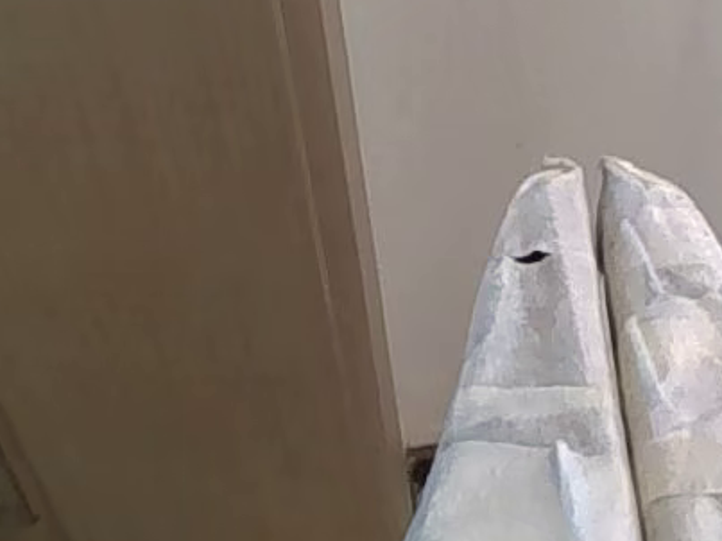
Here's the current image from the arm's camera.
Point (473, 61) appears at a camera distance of 66.1 cm.
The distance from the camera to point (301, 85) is 48.6 cm.
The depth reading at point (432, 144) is 70.3 cm.
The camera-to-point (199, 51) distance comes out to 47.1 cm.
